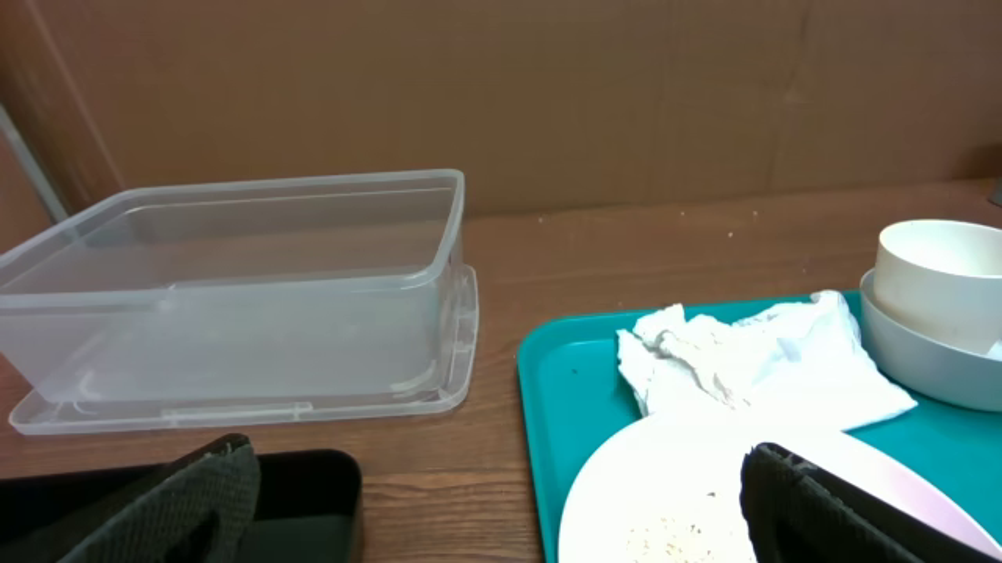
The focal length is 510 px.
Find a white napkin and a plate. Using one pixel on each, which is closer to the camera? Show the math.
White napkin: pixel (780, 366), depth: about 31.9 cm
Plate: pixel (652, 479), depth: about 26.1 cm
Comparison: 26.1 < 31.9
Closer to the camera: plate
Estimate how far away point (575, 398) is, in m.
0.33
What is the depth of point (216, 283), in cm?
49.6
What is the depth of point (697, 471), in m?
0.27
